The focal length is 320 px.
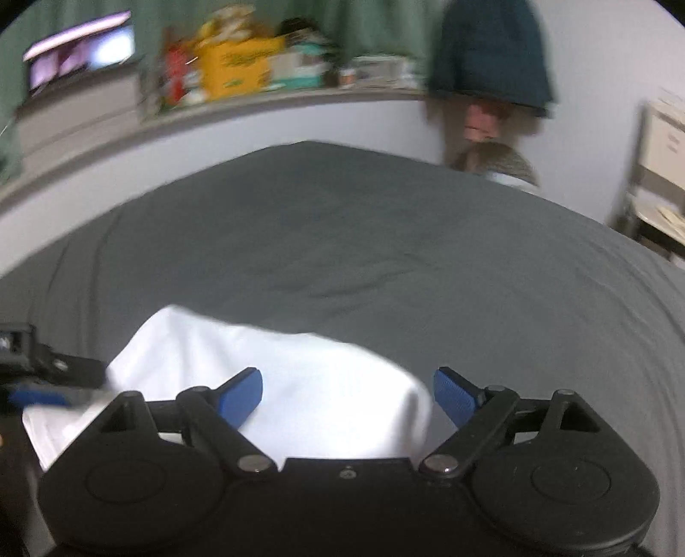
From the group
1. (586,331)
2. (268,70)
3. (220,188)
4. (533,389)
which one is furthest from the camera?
(268,70)

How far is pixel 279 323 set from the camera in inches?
11.29

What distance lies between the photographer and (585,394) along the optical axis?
0.216 metres

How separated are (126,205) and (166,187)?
0.100 meters

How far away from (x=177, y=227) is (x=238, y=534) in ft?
1.635

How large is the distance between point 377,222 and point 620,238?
0.510m

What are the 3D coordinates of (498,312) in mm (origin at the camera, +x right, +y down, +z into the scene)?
(152, 12, 299)

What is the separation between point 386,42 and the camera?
1119mm

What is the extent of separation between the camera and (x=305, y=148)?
77.4cm

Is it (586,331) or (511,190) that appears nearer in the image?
(586,331)

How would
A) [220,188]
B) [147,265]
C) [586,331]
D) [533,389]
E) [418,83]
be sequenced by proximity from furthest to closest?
1. [418,83]
2. [220,188]
3. [147,265]
4. [586,331]
5. [533,389]

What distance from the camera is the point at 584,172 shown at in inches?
50.79

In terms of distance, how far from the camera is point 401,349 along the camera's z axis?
26.4 centimetres

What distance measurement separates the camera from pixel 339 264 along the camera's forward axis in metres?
0.359

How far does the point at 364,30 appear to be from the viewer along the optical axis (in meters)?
1.115

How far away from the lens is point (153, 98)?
86.3cm

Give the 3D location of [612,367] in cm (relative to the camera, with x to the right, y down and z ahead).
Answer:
(26.5, 6.8, 23.5)

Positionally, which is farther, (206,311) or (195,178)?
(195,178)

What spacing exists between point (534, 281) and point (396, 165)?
436 millimetres

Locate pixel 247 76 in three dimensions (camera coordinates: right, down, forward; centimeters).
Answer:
(-39.2, -86.0, 96.3)

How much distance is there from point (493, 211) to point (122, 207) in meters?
0.718

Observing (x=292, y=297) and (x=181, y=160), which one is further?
(x=181, y=160)

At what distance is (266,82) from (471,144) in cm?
111.6
